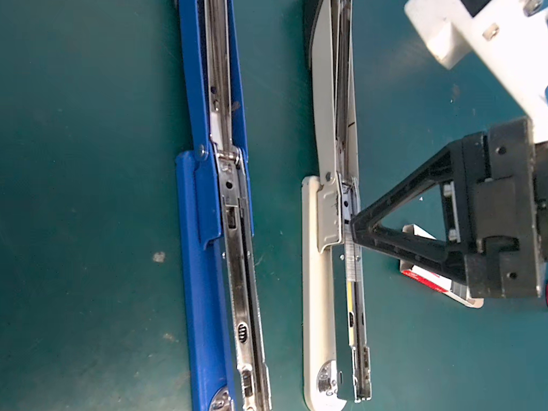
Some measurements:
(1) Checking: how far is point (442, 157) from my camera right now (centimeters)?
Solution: 16.5 centimeters
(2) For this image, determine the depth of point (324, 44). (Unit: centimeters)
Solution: 25.0 centimeters
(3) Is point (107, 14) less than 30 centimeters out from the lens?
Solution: yep
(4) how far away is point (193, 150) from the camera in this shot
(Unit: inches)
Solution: 7.8 inches
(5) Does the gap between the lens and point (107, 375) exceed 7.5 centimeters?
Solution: yep
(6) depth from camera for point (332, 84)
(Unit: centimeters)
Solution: 24.3 centimeters
